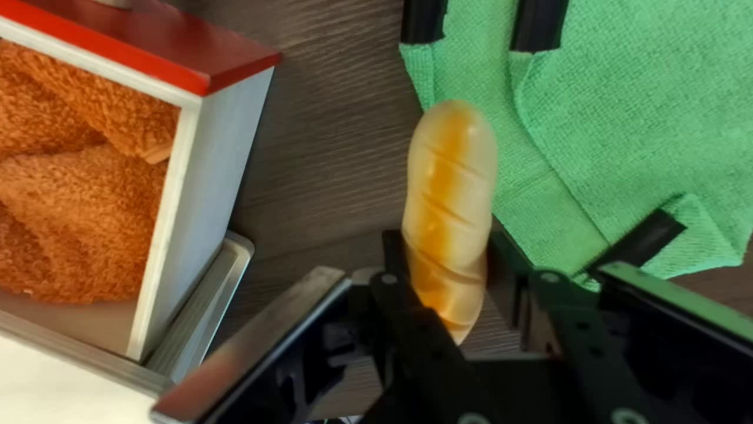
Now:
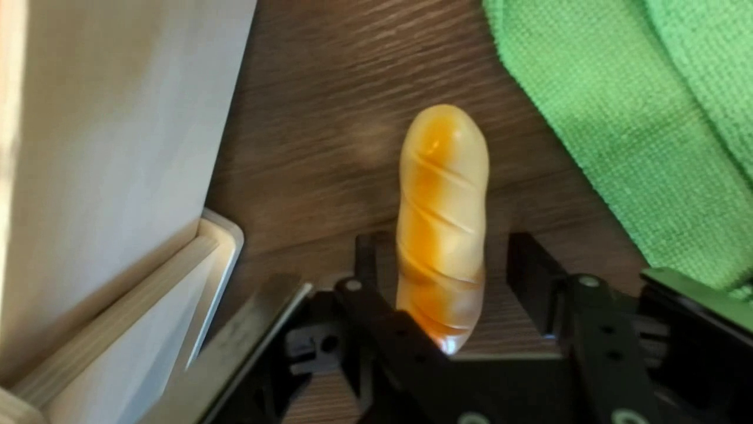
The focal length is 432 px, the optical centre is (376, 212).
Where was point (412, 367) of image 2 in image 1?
on the gripper
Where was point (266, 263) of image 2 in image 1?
[271, 265]
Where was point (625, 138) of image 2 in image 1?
[511, 186]
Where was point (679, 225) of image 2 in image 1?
[546, 237]
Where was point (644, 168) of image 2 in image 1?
[523, 204]
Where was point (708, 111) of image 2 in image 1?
[558, 172]
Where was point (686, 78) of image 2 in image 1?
[544, 154]
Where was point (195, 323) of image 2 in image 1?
[219, 310]
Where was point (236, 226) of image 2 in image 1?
[249, 241]
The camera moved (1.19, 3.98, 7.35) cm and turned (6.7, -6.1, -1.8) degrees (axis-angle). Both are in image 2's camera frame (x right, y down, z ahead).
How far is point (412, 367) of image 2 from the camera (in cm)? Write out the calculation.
Same point in image 1: it moves with the camera, so can't triangulate
Depth ≈ 8.4 cm
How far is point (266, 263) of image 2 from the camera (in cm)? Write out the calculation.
Same point in image 1: (271, 265)
Lens distortion: small
Without the rotation = (271, 265) rotated by (-6.7, 6.1, 1.8) degrees = (315, 313)
Disparity in y = 313 − 263 = 50 px
Pixels from centre = 313 − 212 = 101 px
Depth = (focal length × move down − pixels from centre × move ahead) ÷ disparity = (432 × 3.98 − 101 × 7.35) ÷ 50 = (1719.36 − 742.35) ÷ 50 = 977.01 ÷ 50 = 19.5 cm
